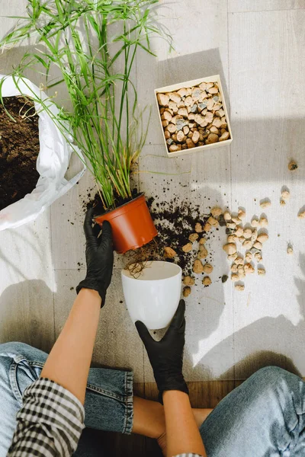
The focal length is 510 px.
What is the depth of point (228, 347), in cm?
101.8
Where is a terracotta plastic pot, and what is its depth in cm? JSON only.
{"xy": [130, 225], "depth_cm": 93.3}
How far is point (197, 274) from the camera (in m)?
1.014
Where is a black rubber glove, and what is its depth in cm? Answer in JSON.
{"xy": [167, 353], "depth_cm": 96.0}
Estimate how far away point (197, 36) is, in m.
1.010
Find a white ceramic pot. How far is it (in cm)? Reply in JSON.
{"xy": [153, 293], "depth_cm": 92.2}
